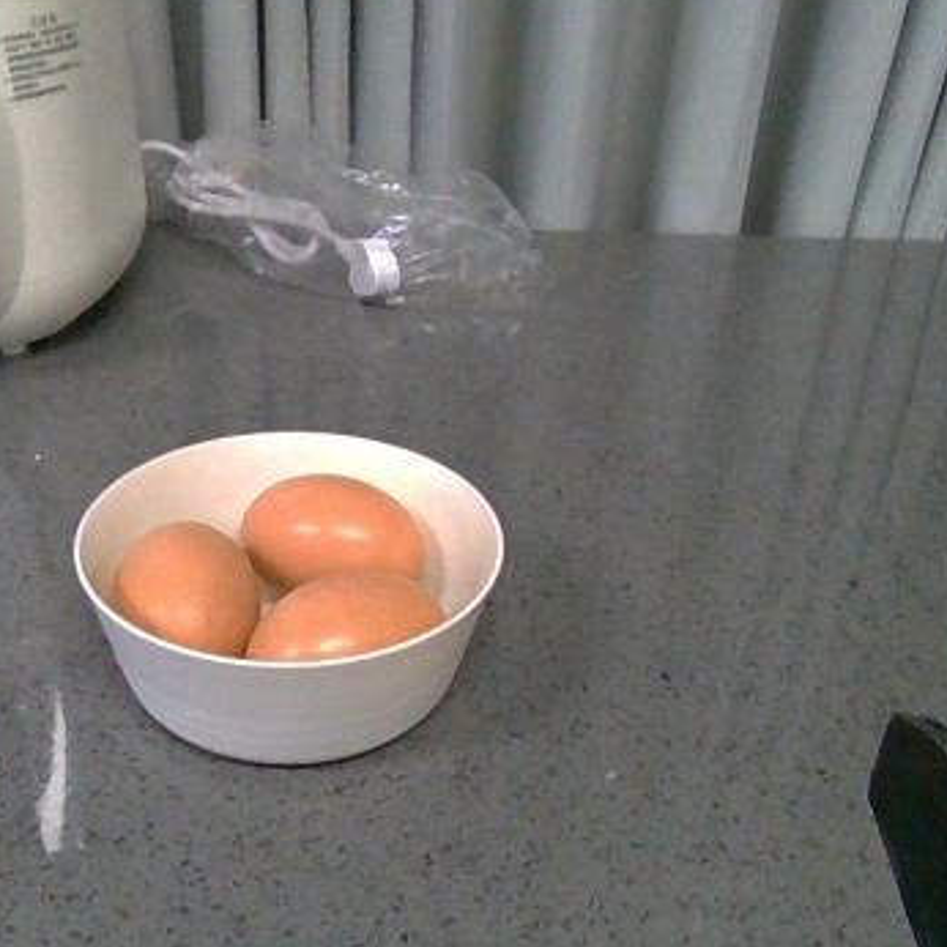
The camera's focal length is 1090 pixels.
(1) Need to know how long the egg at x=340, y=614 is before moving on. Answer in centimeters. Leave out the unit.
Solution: 4.8
